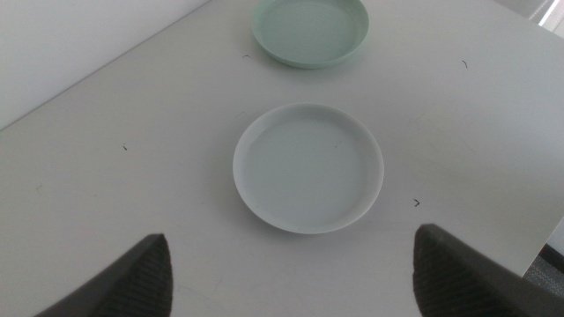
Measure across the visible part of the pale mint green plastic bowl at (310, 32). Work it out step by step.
Real size ≈ 18.5 cm
Edge pixels: (254, 34), (366, 34)
Size in the image = 366 - 254 = 112 px
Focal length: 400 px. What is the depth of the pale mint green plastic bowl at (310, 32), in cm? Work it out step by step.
Distance from the camera = focal length * real size / size in the image = 400 * 18.5 / 112 = 66.1 cm
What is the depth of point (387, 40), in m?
0.665
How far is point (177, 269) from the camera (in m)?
0.458
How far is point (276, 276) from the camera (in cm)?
45.2
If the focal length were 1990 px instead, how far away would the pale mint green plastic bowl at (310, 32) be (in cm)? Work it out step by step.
Distance from the camera = focal length * real size / size in the image = 1990 * 18.5 / 112 = 328.7 cm
